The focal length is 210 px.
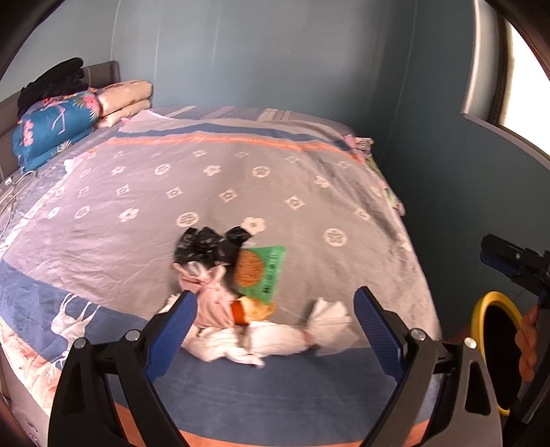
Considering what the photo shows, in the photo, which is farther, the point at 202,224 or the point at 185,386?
the point at 202,224

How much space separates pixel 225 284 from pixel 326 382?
0.641 ft

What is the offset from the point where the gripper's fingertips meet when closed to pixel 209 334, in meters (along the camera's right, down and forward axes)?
(-0.076, 0.082, 0.086)

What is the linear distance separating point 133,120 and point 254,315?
1041 millimetres

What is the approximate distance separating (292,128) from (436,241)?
2.603 feet

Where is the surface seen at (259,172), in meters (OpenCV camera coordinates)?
(-0.040, -0.157, 0.525)

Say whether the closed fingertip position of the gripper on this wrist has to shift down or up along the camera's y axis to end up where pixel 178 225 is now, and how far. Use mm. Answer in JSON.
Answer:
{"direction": "up", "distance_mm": 51}

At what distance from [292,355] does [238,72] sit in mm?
1756

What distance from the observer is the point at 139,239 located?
0.34 meters

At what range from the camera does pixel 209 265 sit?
12.74 inches

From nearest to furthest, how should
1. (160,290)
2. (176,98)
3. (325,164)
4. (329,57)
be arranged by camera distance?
(160,290)
(325,164)
(329,57)
(176,98)

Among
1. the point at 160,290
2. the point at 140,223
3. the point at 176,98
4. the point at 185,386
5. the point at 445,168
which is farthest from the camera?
the point at 176,98

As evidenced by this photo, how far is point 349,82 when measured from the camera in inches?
46.72

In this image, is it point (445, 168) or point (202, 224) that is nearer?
point (202, 224)

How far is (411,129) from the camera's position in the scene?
1.03 m

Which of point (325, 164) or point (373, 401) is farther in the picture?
point (325, 164)

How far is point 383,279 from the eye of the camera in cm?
33.0

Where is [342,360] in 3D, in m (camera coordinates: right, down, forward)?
(0.085, 0.160, 0.222)

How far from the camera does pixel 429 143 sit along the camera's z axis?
838mm

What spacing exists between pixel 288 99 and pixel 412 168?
1013 millimetres

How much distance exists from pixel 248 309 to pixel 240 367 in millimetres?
76

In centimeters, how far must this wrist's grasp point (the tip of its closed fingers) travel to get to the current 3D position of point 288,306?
16.9

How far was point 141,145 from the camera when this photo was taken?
0.61m

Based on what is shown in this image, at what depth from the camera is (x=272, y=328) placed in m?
0.22

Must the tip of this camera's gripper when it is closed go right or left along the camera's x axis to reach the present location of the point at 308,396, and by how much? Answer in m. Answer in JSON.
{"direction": "right", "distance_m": 0.038}

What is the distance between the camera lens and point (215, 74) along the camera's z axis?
4.190ft

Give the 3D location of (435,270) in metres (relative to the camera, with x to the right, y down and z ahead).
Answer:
(0.686, 0.158, 0.709)
